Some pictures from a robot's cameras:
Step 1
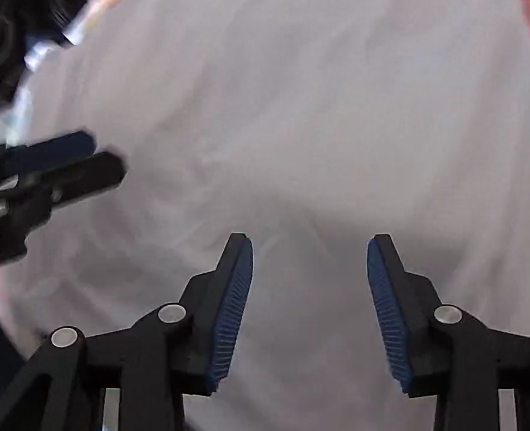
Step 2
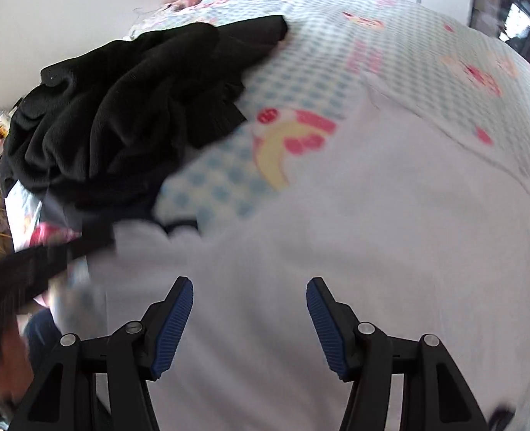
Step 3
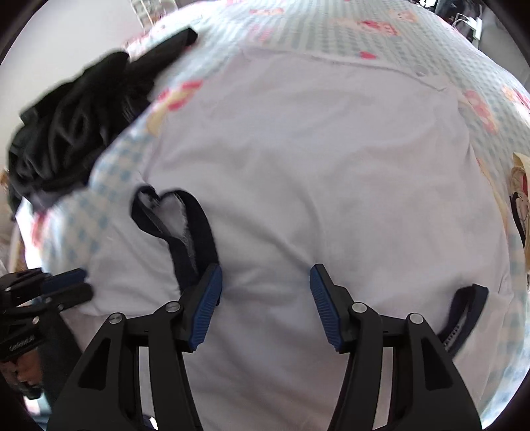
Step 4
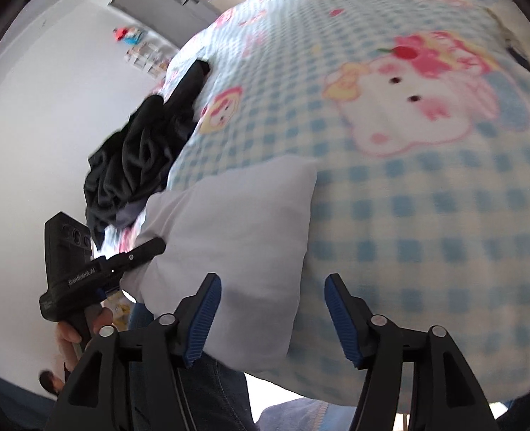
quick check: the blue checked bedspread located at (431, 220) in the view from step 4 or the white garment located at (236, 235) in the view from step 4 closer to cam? The blue checked bedspread
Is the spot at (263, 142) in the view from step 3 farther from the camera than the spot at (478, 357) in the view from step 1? Yes
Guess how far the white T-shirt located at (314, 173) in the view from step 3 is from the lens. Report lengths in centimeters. Around 15.1 centimeters
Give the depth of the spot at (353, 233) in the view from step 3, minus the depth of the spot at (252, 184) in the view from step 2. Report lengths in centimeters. -9.1 centimeters
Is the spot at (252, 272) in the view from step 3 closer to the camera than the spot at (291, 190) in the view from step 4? Yes
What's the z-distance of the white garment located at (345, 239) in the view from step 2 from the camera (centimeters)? Around 18.4 centimeters
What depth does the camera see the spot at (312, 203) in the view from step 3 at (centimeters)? Around 14.1 centimeters
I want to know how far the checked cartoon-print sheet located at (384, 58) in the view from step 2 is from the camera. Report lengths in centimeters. Around 34.8 centimeters
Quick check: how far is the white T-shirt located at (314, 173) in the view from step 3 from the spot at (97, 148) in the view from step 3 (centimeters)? Around 30.3 centimeters
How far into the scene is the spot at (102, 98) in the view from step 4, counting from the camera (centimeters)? Around 161.5 centimeters
